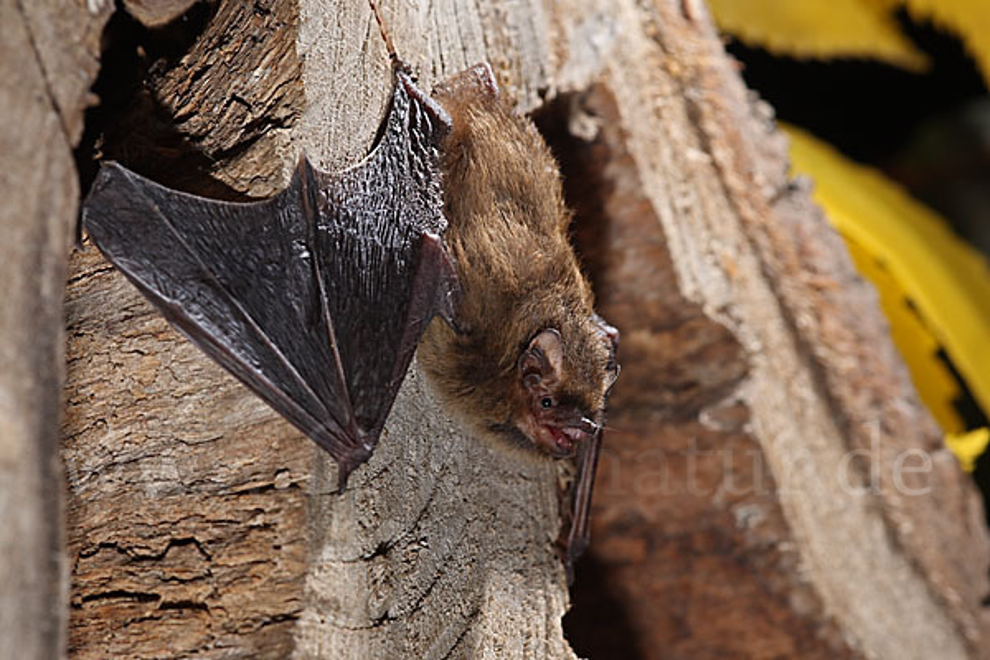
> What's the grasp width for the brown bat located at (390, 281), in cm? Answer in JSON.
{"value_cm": 7.3}
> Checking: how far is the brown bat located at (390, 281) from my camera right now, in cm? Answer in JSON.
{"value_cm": 20.2}
